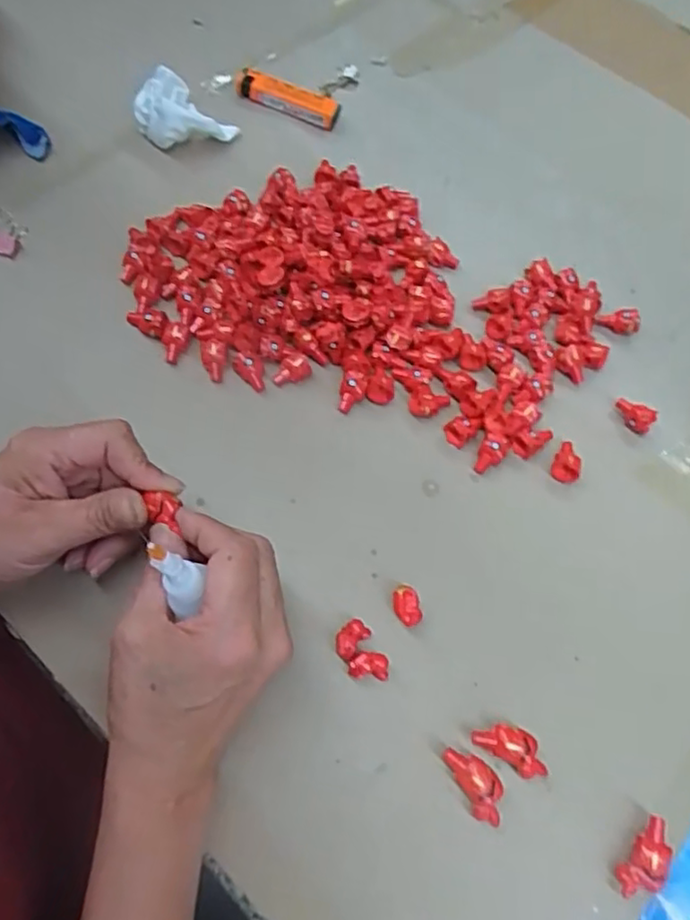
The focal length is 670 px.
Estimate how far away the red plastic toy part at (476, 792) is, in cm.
32.7
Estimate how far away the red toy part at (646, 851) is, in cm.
31.7
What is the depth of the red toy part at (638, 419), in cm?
42.5
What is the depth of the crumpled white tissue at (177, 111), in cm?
47.7
